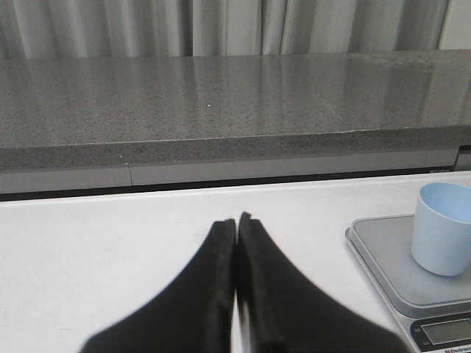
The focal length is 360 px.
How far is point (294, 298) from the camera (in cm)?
7.2
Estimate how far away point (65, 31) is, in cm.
106.1
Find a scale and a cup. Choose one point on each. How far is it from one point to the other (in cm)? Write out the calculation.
Scale: at (429, 304), depth ≈ 36.9 cm
Cup: at (442, 222), depth ≈ 36.0 cm
Offset across the image ≈ 8.6 cm
Depth offset = 36.9 - 36.0 = 0.9 cm
Distance = sqrt(offset across the image^2 + depth offset^2) = sqrt(8.6^2 + 0.9^2) = 8.6 cm
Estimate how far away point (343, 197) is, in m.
0.601
